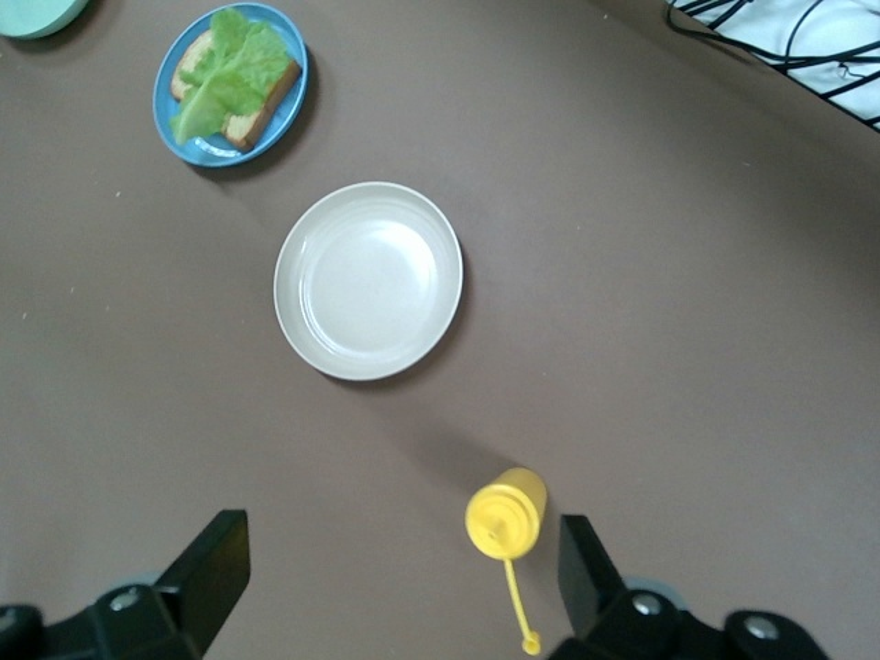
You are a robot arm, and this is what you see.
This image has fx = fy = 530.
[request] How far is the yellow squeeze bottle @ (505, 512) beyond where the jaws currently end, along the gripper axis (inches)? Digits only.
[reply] 6.6
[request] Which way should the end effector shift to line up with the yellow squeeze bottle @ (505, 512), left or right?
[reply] right
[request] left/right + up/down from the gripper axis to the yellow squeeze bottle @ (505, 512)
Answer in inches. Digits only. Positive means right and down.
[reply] (2.0, 2.9)
